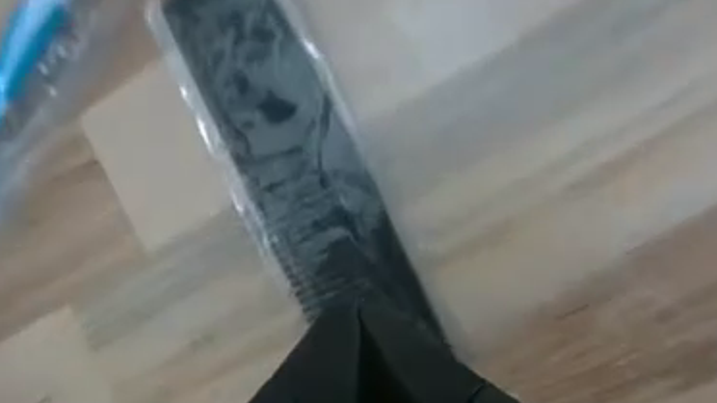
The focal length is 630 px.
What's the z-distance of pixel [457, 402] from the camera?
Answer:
6.9 centimetres
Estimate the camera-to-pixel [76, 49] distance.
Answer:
16.1 centimetres
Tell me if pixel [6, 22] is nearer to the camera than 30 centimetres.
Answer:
yes
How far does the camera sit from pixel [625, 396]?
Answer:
14.1 centimetres
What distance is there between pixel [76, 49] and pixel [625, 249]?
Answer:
14.4 centimetres
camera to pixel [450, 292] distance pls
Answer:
14.7 centimetres
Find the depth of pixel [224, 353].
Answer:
15.8 centimetres
